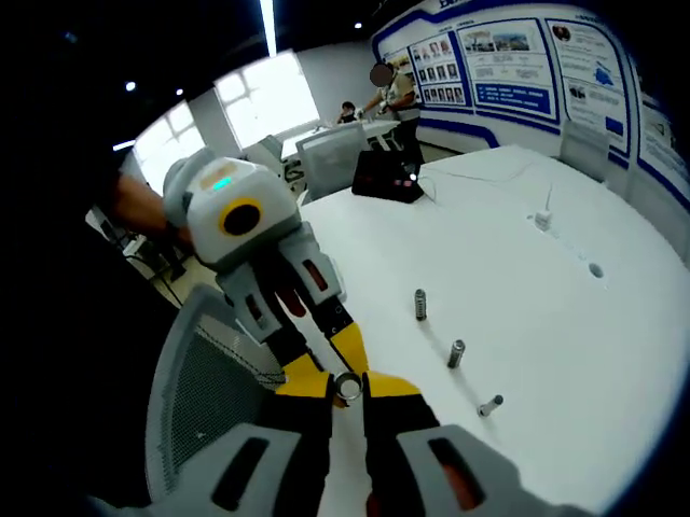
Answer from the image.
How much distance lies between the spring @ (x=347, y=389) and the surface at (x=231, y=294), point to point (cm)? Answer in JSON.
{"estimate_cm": 10}
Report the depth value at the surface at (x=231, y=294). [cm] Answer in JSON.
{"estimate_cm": 15}
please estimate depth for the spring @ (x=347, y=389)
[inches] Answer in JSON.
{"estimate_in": 4}
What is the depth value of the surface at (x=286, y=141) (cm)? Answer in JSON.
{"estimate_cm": 306}
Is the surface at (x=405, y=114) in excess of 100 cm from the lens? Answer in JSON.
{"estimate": true}
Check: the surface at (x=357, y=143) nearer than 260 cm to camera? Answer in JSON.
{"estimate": true}
